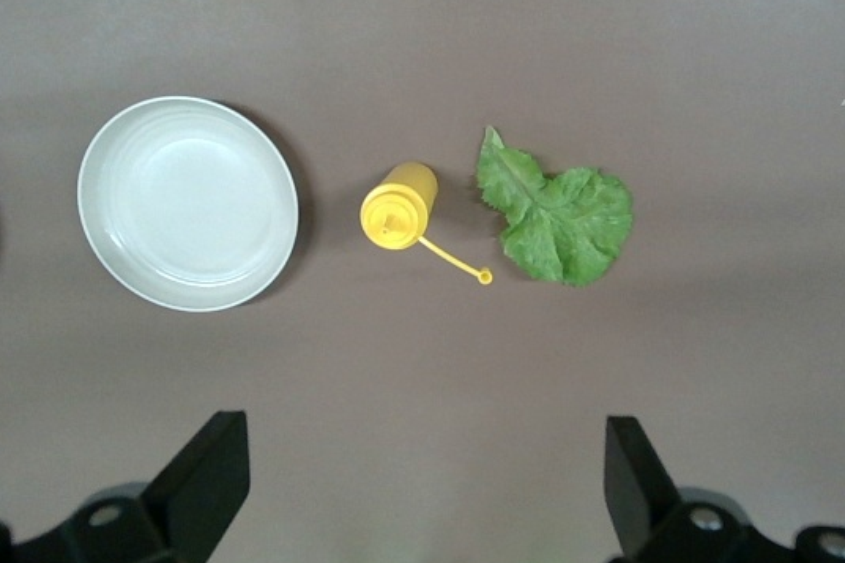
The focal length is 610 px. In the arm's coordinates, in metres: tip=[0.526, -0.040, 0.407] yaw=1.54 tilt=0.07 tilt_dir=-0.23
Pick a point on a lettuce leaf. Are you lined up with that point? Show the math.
Lettuce leaf: pixel (560, 213)
Spot straight below the gripper: (461, 192)
Gap right in the image ≈ 0.090 m
Gap up in the image ≈ -0.018 m
Image right, in the arm's axes = (cos(yaw), sin(yaw)) = (cos(1.54), sin(1.54)) = (0.031, 1.000)
Image up, in the arm's axes = (-sin(yaw), cos(yaw)) = (-1.000, 0.031)
Move = gap right × image right + gap up × image up = 0.090 × (0.031, 1.000) + (-0.018) × (-1.000, 0.031) = (0.021, 0.089) m
Target = tip + move = (0.526, -0.040) + (0.021, 0.089) = (0.547, 0.049) m
Distance to move = √(0.021² + 0.089²) = 0.091 m
Lined up (within 0.02 m)? 0.091 ≥ 0.02, so no
